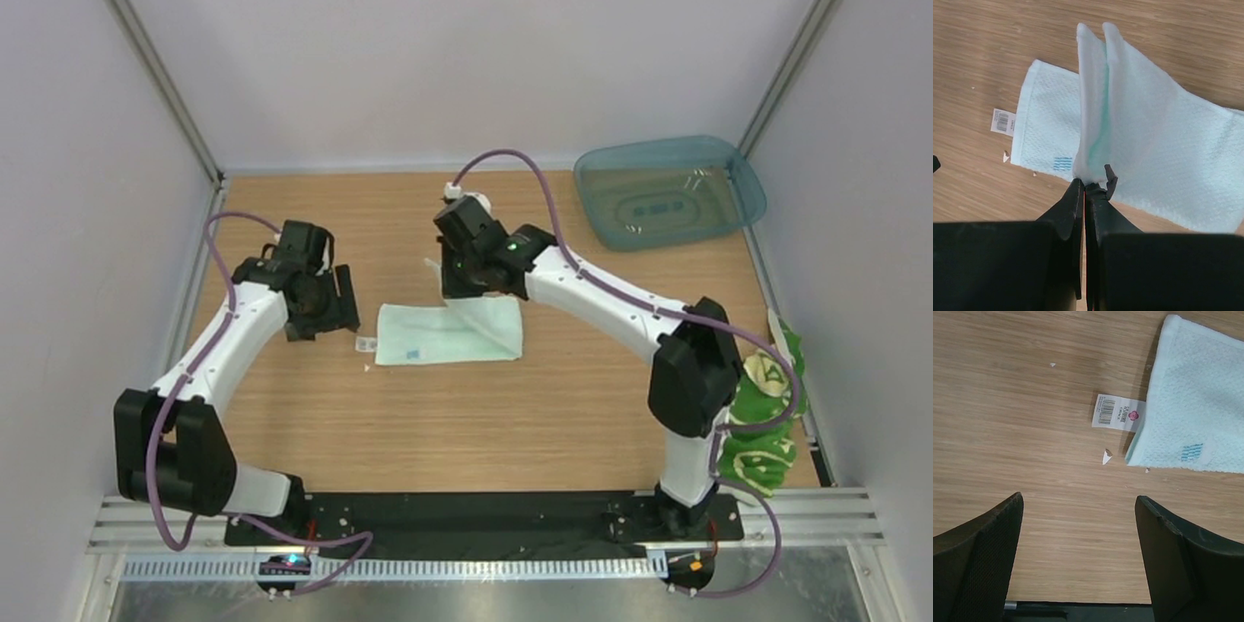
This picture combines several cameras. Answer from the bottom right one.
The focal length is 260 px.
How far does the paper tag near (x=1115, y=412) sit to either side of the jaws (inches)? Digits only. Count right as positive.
+1.2
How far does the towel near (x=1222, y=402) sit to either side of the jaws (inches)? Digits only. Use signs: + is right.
+5.2
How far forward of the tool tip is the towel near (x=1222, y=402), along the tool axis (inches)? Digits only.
4.5
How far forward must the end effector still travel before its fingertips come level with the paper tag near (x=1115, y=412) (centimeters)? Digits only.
10.7
